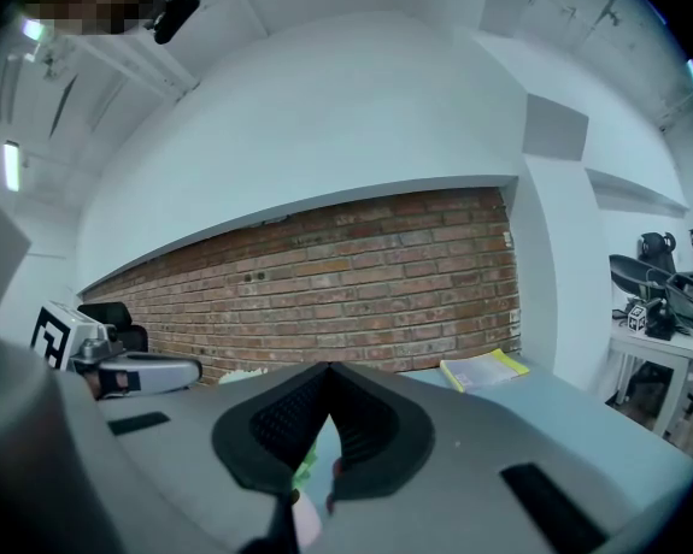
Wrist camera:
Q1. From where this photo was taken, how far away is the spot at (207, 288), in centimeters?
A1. 78.3 centimeters

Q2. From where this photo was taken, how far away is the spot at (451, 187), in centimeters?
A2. 58.3 centimeters

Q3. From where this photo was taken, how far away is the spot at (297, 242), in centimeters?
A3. 71.9 centimeters

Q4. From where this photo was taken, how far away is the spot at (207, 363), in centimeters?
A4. 77.5 centimeters

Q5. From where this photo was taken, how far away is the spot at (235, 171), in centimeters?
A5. 62.4 centimeters

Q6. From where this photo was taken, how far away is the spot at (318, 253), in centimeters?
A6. 70.5 centimeters

